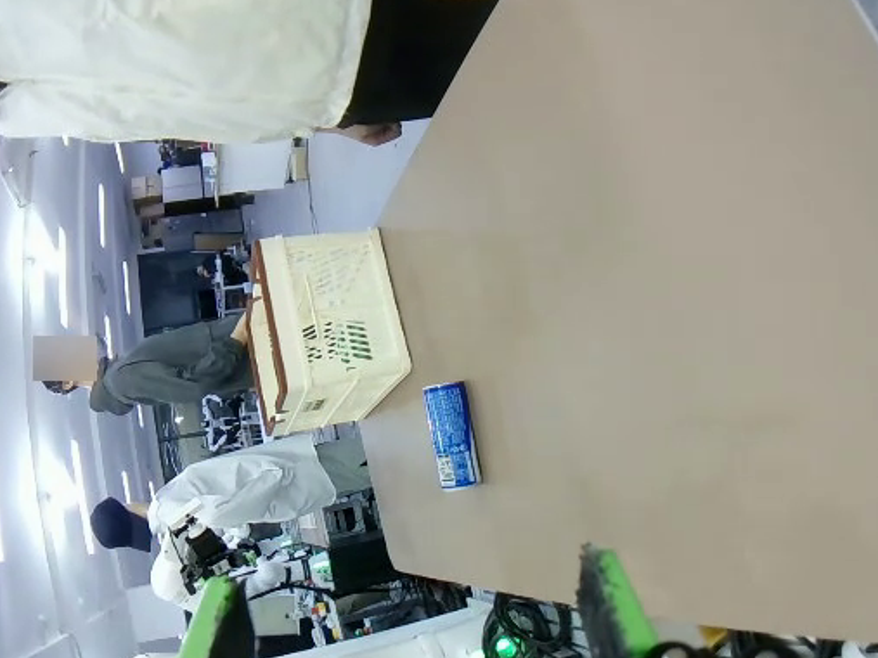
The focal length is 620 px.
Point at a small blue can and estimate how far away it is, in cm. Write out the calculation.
Position in the image: (451, 435)
Opposite edges: (443, 383), (461, 489)
Apparent size = √((461 - 443)² + (489 - 383)²) = 108 px
Real size ≈ 13.6 cm
Depth = focal length · real size / apparent size = 620 · 13.6 / 108 = 78.1 cm
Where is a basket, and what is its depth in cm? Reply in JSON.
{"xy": [329, 324], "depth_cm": 92.4}
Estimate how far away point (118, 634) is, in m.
4.714
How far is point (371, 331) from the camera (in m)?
0.945
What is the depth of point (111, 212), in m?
5.095
